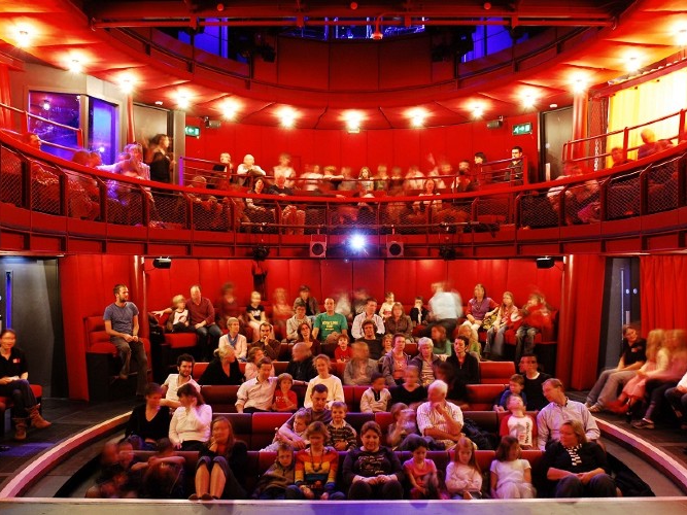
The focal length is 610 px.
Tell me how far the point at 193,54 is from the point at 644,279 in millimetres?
10001

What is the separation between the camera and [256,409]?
6.49 metres

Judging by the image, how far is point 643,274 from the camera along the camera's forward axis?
27.1 ft

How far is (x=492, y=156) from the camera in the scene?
1532 cm

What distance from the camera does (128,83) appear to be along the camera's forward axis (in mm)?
12820

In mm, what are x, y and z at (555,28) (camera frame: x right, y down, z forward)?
(4204, -4540, 12005)

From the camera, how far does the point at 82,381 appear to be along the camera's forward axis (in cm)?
820

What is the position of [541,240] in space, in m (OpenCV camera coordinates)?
(3.20, -0.27, 9.80)

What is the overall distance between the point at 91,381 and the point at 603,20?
31.5 feet

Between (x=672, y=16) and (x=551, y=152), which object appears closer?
(x=672, y=16)

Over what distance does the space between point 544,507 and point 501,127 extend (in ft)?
38.8

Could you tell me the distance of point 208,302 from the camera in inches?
379

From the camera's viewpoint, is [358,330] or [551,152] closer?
[358,330]

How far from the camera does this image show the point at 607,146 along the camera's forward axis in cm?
1215

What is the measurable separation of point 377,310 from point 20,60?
27.0 ft

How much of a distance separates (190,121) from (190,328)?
7.48 meters

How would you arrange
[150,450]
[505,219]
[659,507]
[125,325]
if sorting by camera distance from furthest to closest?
[505,219]
[125,325]
[150,450]
[659,507]

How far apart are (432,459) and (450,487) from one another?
0.30 metres

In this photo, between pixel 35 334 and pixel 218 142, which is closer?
pixel 35 334

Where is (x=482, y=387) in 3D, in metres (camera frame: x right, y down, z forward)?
(1.58, 1.48, 6.89)

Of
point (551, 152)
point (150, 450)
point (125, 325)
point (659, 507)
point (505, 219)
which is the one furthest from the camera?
point (551, 152)

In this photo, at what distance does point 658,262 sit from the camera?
794cm

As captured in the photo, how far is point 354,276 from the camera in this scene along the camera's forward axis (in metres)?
12.0
